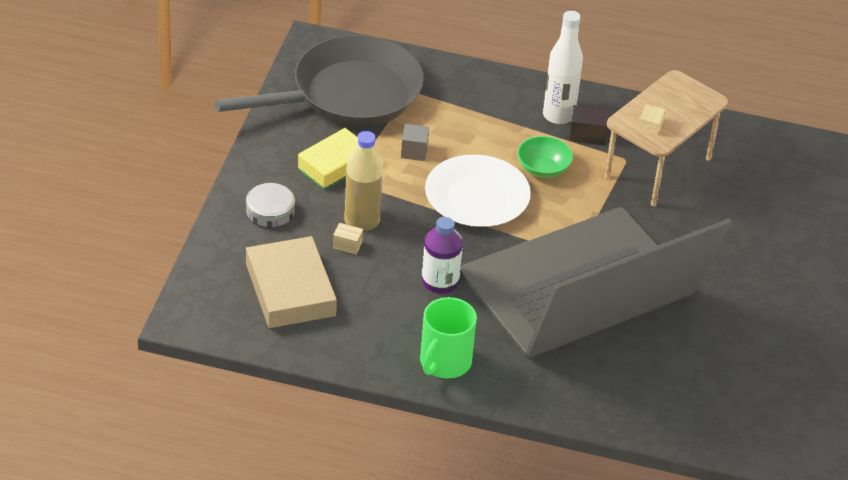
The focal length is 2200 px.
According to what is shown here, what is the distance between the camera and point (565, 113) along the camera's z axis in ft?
13.41

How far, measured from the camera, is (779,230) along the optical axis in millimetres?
3928

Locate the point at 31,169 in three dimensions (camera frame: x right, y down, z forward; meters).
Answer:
(-0.927, -0.166, 5.206)

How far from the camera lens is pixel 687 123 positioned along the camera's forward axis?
3913 millimetres

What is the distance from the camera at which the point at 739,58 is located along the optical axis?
5.66 meters

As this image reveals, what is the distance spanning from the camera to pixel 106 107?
17.656 feet

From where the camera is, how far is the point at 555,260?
3.82 metres

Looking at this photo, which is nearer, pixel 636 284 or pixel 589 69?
pixel 636 284

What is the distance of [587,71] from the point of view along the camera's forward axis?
558.7 centimetres

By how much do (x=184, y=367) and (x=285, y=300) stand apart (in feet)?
3.79

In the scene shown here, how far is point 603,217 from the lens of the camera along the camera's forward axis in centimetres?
390.8

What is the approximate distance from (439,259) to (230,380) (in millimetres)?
1173

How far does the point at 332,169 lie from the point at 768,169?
0.80m

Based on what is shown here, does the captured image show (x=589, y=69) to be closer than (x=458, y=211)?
No

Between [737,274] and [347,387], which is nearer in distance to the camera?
[347,387]

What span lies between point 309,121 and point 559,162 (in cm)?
46.8

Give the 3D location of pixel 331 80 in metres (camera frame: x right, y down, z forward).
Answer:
(-0.174, -0.300, 4.149)
